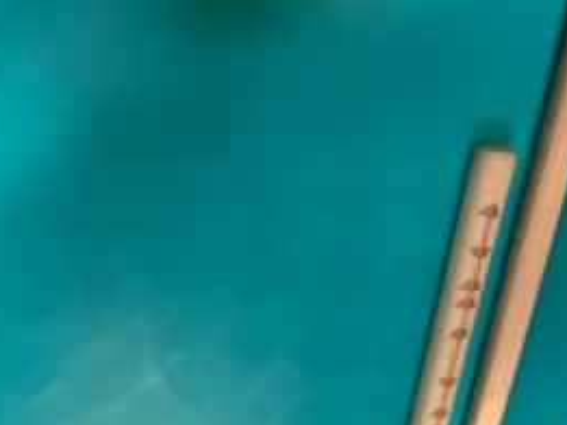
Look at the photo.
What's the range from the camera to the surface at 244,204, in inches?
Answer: 5.6 in
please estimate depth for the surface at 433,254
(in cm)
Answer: 14.8 cm
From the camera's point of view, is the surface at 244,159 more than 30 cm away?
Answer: nope
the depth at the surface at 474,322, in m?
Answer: 0.152 m
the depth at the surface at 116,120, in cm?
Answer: 13.5 cm
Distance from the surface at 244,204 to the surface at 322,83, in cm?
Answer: 2.8 cm
